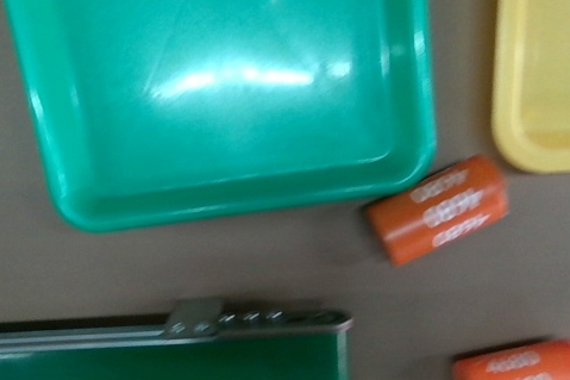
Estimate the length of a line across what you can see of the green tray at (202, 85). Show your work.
Real size ≈ 25.0 cm
Edges: (28, 93), (429, 71)
Size in pixels = √((429 - 28)² + (93 - 71)²) = 402 px
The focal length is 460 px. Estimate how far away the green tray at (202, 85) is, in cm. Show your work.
Depth = focal length × real size / size in pixels = 460 × 25.0 / 402 = 28.6 cm
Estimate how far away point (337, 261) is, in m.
0.337
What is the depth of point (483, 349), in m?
0.352
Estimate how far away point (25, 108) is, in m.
0.313
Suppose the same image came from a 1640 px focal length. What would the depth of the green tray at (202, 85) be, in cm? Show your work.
Depth = focal length × real size / size in pixels = 1640 × 25.0 / 402 = 102.0 cm
